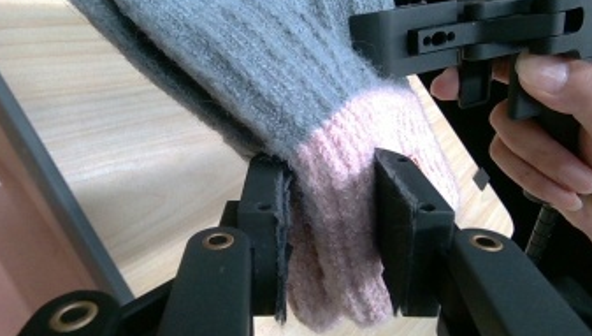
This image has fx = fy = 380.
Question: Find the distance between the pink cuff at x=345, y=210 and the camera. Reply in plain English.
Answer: The distance from the camera to the pink cuff at x=345, y=210 is 9.3 cm.

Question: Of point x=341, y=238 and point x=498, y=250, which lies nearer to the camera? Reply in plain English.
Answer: Between point x=341, y=238 and point x=498, y=250, the lens is nearest to point x=498, y=250.

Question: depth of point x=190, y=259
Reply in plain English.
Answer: Point x=190, y=259 appears at a camera distance of 6.3 cm.

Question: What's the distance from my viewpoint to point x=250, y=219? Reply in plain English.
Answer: The picture puts point x=250, y=219 at a depth of 7.4 cm.

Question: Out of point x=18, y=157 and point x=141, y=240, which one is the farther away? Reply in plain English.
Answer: Of point x=18, y=157 and point x=141, y=240, the one sitting further away is point x=141, y=240.

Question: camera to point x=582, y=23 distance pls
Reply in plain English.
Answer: The camera sees point x=582, y=23 at a depth of 13.0 cm.

